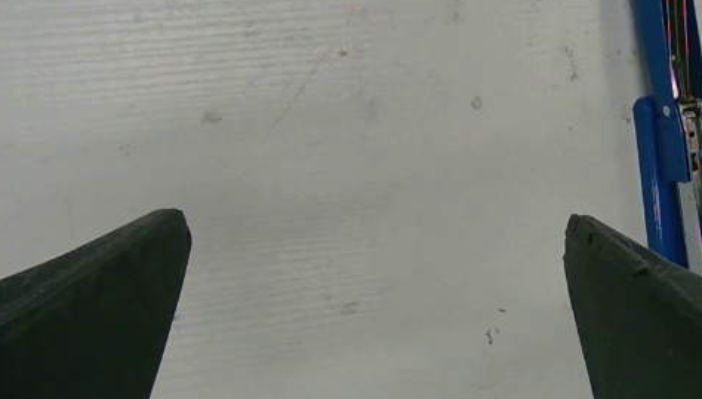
[request] I'm wondering how far the surface at <370, 365> is from the surface at <508, 287>. Reply in plain English.
[reply] I'd say 3.5 inches.
[request] I'm wondering how far the surface at <267, 236> is from the surface at <618, 384>. Reply in plain English.
[reply] I'd say 9.1 inches.
[request] I'm wondering how far the surface at <322, 125> is from the surface at <652, 70>. Reply in plain English.
[reply] I'd say 7.4 inches.
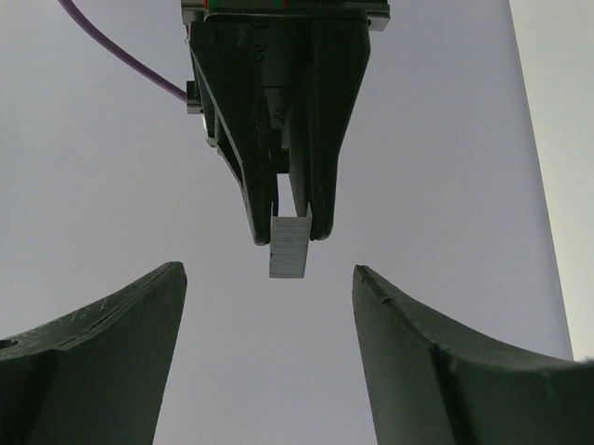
[request] I'm wondering how far the surface at <449, 231> is from the surface at <420, 181>. Reply in plain English.
[reply] I'd say 3.7 inches.
[request] I'm wondering how far the surface at <558, 258> is from the surface at <122, 146>. Reply in plain English.
[reply] I'd say 29.4 inches.
[request] I'm wondering how far the surface at <332, 115> is from the surface at <119, 146>. Reply in plain English.
[reply] I'd say 26.7 inches.
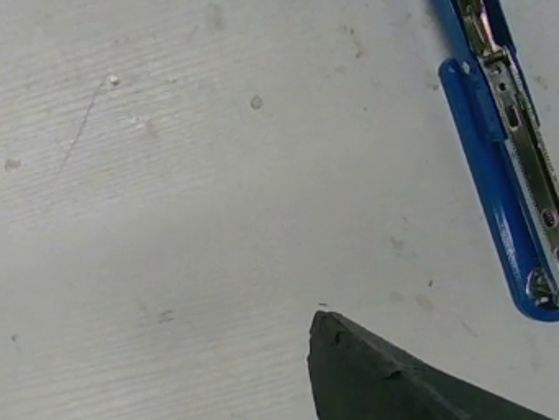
[request] I'm wondering how far the surface at <243, 156> is from the surface at <41, 10>. Reply in plain English.
[reply] I'd say 5.3 inches.
[request] I'm wondering how far the surface at <284, 43> is from the surface at <94, 399>. Reply in plain English.
[reply] I'd say 8.8 inches.
[request] I'm wondering how far the surface at <361, 36> is from the surface at <4, 92>. Reply in plain English.
[reply] I'd say 7.7 inches.
